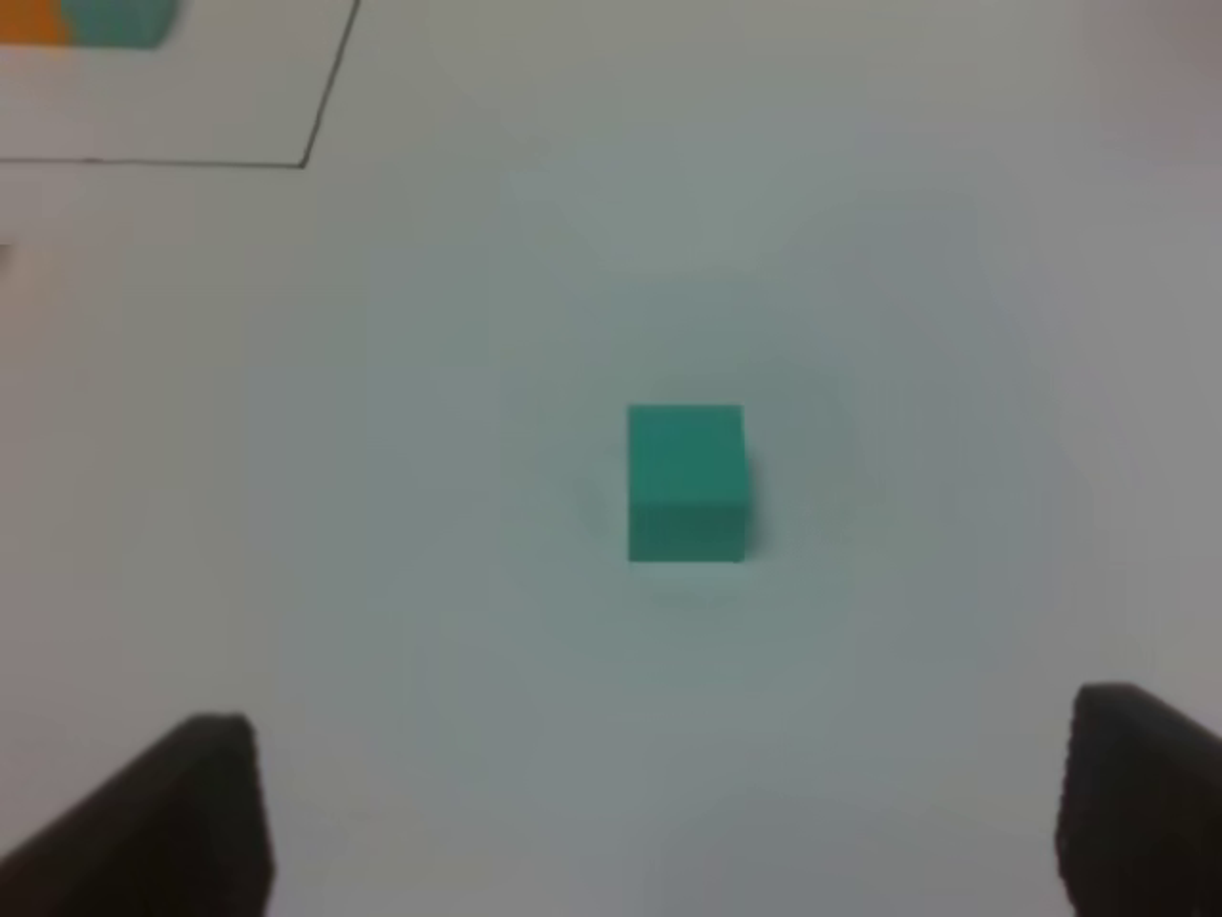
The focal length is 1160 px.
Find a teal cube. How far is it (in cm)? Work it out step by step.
Location: (690, 478)
Opposite edges: (689, 405), (689, 560)
Span in the image = 560 - 405 = 155 px
Real span ≈ 5.4 cm
Depth = focal length · real span / span in the image = 1160 · 5.4 / 155 = 40.4 cm
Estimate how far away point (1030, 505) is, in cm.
42.4
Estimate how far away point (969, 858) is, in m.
0.35
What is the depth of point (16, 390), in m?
0.45
